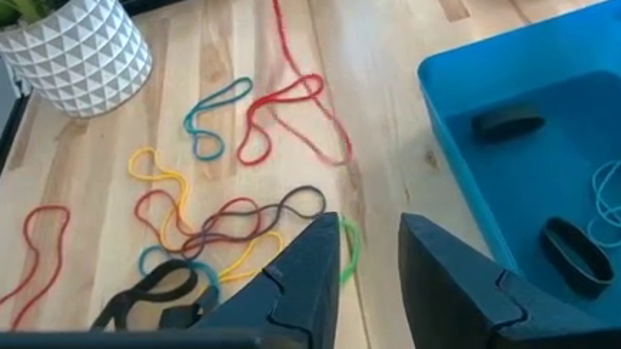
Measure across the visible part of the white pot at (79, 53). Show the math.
Actual span ≈ 12.5 cm
Opposite edges: (29, 83), (127, 13)
Apparent span = sqrt((127 - 29)^2 + (83 - 13)^2) = 120 px
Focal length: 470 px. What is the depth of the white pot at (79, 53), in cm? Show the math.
Distance = focal length * actual span / apparent span = 470 * 12.5 / 120 = 49.0 cm
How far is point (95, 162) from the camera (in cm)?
48.8
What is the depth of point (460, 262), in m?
0.079
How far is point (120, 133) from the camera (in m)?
0.506
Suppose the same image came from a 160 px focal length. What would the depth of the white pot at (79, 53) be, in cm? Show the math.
Distance = focal length * actual span / apparent span = 160 * 12.5 / 120 = 16.7 cm
